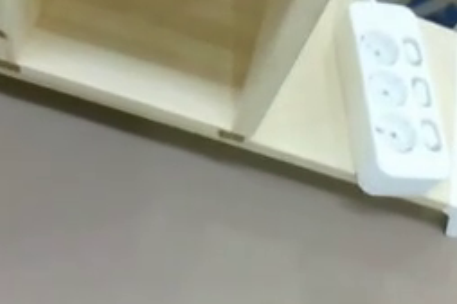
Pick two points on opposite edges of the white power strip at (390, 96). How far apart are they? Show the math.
True size ≈ 8.0 cm
Edges: (345, 104), (434, 90)
Size in pixels = √((434 − 345)² + (104 − 90)²) = 90 px
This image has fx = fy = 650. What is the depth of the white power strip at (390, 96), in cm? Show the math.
Depth = focal length × true size / size in pixels = 650 × 8.0 / 90 = 57.8 cm
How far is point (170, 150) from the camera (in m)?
0.573
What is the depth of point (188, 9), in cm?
55.3
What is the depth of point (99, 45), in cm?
52.0
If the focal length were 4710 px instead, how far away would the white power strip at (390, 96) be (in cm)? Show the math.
Depth = focal length × true size / size in pixels = 4710 × 8.0 / 90 = 418.7 cm
